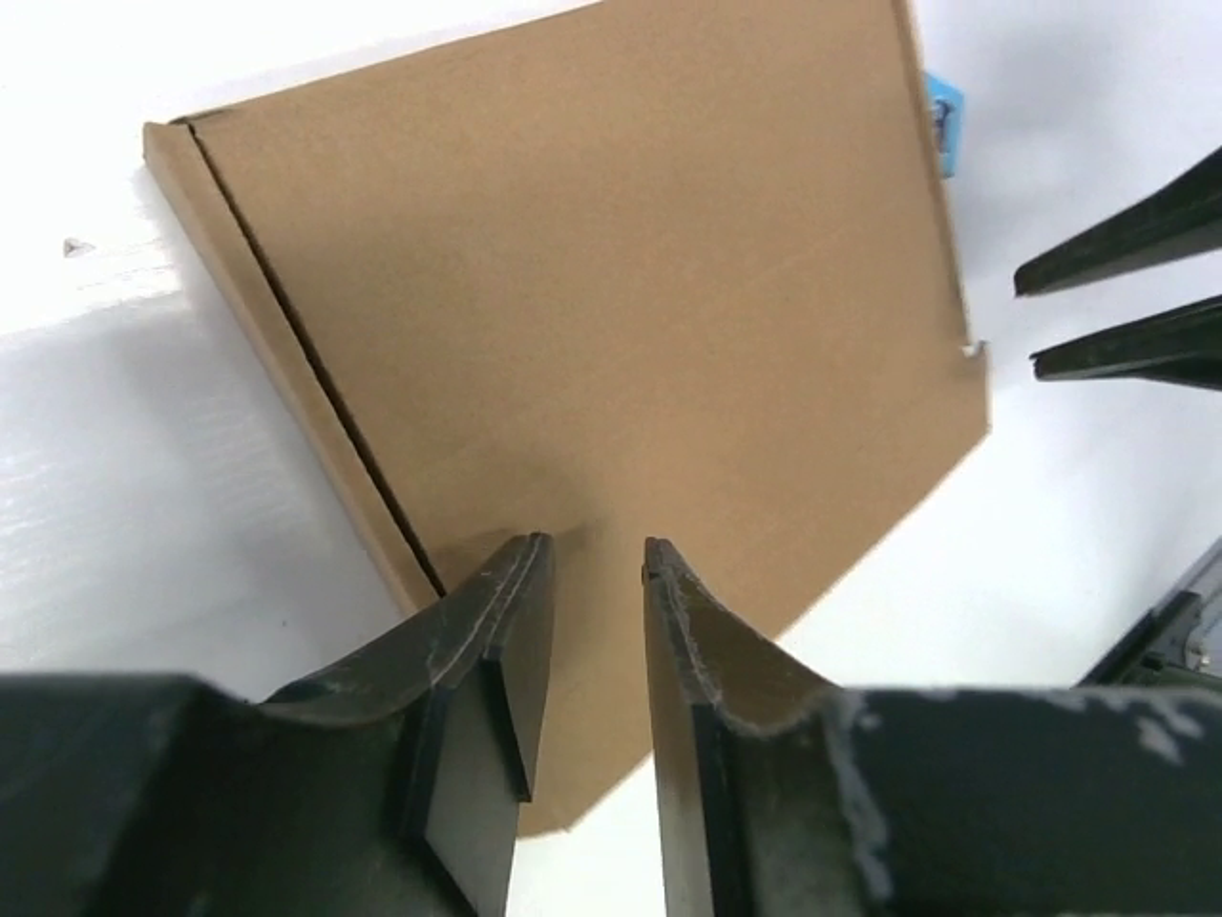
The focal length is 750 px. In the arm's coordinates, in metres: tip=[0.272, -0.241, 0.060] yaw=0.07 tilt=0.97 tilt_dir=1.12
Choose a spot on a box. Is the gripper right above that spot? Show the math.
Box: at (611, 287)
Going straight down, the gripper lands at: (551, 533)
Gap right in the picture ≈ 0.015 m
Gap up in the picture ≈ 0.054 m
Picture right, in the arm's axes = (cos(yaw), sin(yaw)) = (cos(0.07), sin(0.07)) = (0.998, 0.070)
Picture up, in the arm's axes = (-sin(yaw), cos(yaw)) = (-0.070, 0.998)
Move = gap right · picture right + gap up · picture up = 0.015 · (0.998, 0.070) + 0.054 · (-0.070, 0.998) = (0.011, 0.055) m
Goal = tip + move = (0.272, -0.241) + (0.011, 0.055) = (0.283, -0.186) m
Distance to move = √(0.011² + 0.055²) = 0.056 m
Lined up (within 0.02 m)? 0.056 ≥ 0.02, so no
